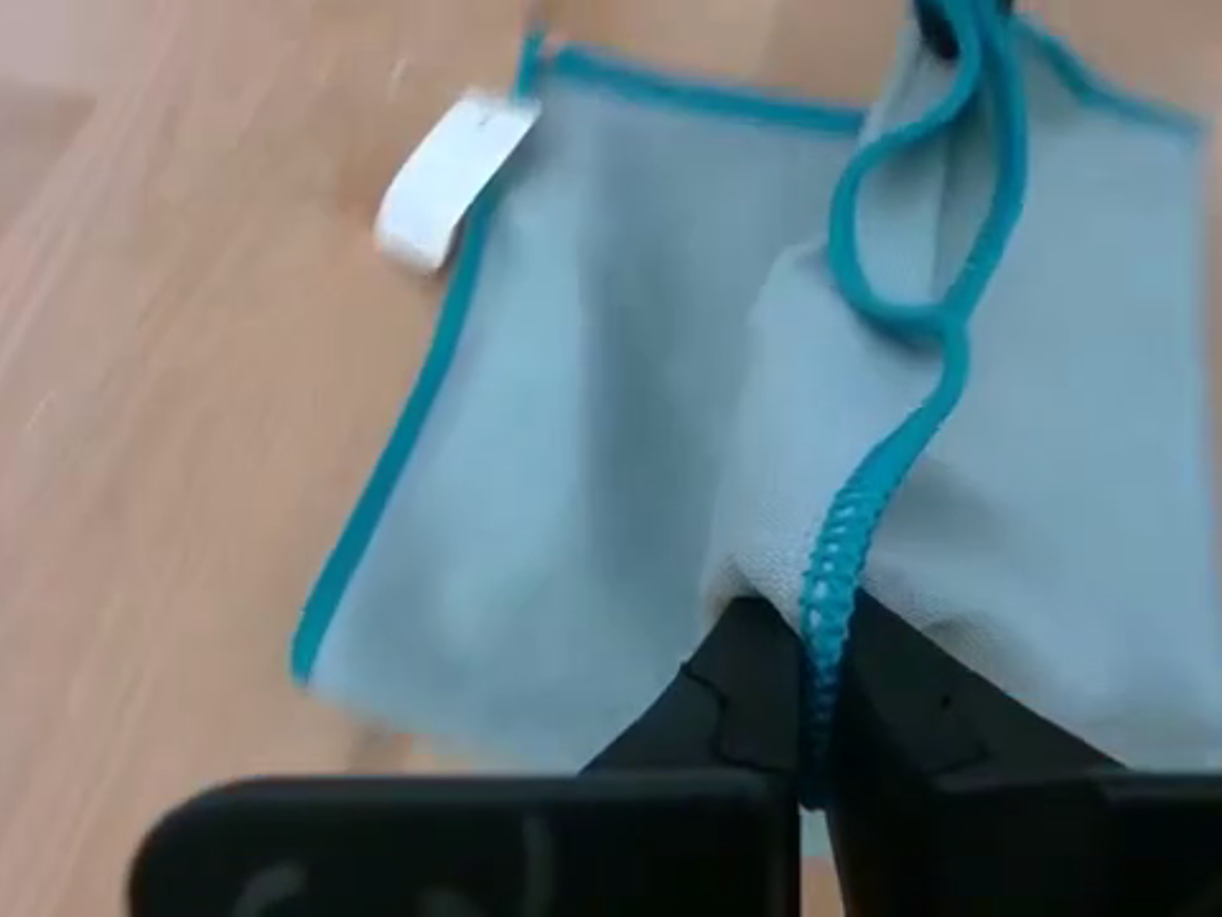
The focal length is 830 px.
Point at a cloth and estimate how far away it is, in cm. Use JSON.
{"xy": [663, 393], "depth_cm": 20.8}
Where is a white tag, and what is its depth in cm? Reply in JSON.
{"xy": [472, 141], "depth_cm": 22.6}
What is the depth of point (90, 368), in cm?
20.6
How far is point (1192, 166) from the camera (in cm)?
24.5
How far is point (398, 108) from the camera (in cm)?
24.2
